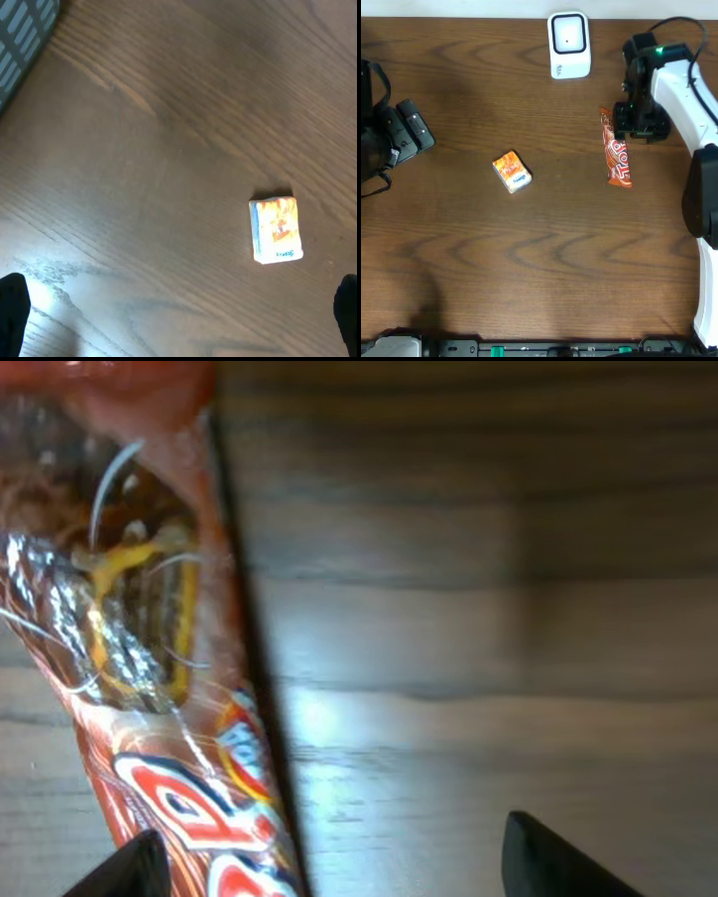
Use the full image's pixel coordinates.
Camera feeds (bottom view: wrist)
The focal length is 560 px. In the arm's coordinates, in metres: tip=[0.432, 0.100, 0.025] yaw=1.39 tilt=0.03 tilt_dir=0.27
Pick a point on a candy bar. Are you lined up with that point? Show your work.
Candy bar: at (147, 685)
Where the gripper would land: (317, 757)
Error right in the image ~ -0.031 m
Error up in the image ~ 0.025 m
Image right, in the arm's axes = (cos(yaw), sin(yaw)) = (cos(1.39), sin(1.39)) = (0.180, 0.984)
Image up, in the arm's axes = (-sin(yaw), cos(yaw)) = (-0.984, 0.180)
Move = error right * image right + error up * image up = -0.031 * (0.180, 0.984) + 0.025 * (-0.984, 0.180) = (-0.030, -0.026) m
Target = tip + move = (0.432, 0.100) + (-0.030, -0.026) = (0.402, 0.074) m
Distance to move = sqrt((-0.030)**2 + (-0.026)**2) = 0.040 m
Lined up (within 0.02 m)? 0.040 >= 0.02, so no
